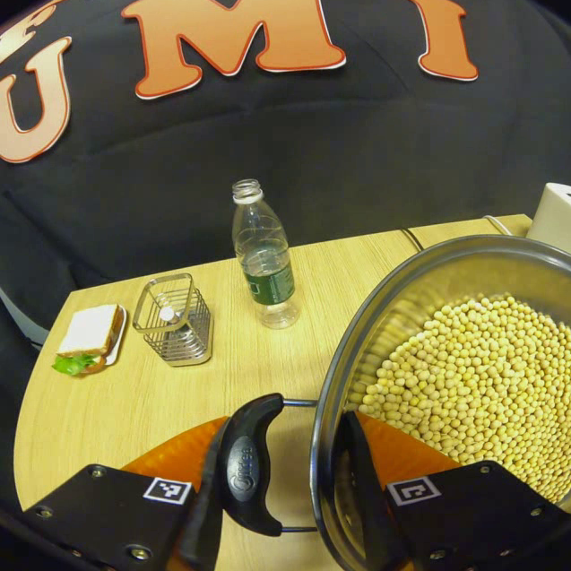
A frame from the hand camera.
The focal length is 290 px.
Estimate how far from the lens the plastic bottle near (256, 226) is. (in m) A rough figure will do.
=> 0.27 m.
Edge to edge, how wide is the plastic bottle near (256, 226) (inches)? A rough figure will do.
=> 2 in.
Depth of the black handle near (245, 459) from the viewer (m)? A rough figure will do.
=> 0.09 m.
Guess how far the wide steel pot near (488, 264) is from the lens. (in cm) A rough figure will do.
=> 18 cm.
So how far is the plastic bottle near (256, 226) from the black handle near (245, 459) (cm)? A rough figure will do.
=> 23 cm.
